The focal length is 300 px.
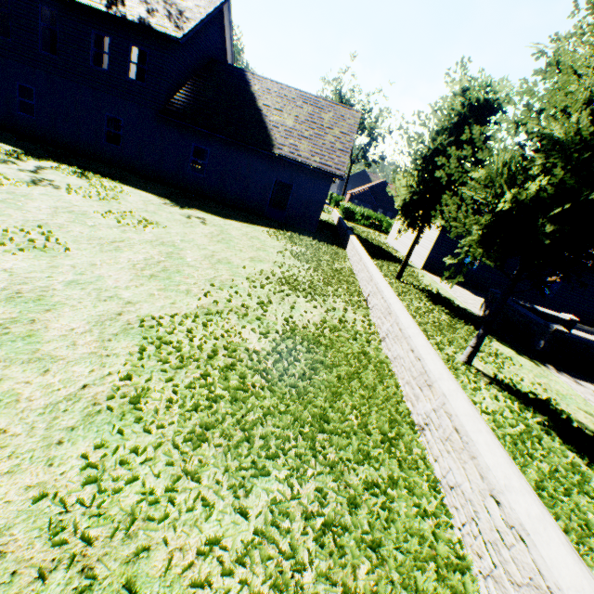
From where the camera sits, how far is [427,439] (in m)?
3.73

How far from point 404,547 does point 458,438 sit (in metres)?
1.24

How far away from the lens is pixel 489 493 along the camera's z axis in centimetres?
263

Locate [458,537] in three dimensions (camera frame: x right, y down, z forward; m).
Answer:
(1.48, 2.22, 2.73)

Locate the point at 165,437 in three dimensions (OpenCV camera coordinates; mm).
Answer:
(-1240, 1328, 2805)

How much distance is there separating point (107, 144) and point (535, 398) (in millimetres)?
22027

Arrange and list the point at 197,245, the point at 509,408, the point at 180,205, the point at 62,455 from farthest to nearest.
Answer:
the point at 180,205 → the point at 197,245 → the point at 509,408 → the point at 62,455

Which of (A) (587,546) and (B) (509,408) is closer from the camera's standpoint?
(A) (587,546)

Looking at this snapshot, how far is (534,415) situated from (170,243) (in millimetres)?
8818

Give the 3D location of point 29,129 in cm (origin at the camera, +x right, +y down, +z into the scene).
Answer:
(-1537, -962, 1705)

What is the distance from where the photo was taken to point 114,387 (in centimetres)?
314

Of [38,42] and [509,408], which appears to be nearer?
[509,408]

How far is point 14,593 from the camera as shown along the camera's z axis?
166 centimetres

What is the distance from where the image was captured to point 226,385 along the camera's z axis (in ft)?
11.8

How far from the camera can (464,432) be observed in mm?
3117

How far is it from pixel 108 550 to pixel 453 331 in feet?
28.7

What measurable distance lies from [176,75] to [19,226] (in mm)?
15109

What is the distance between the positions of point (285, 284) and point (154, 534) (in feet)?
19.5

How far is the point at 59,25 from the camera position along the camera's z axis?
1522 cm

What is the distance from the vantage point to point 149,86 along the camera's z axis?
1586 centimetres

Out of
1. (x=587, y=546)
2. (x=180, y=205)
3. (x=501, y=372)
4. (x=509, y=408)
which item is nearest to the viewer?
(x=587, y=546)

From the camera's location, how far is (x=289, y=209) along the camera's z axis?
17.5m

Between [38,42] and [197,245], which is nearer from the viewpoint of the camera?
[197,245]
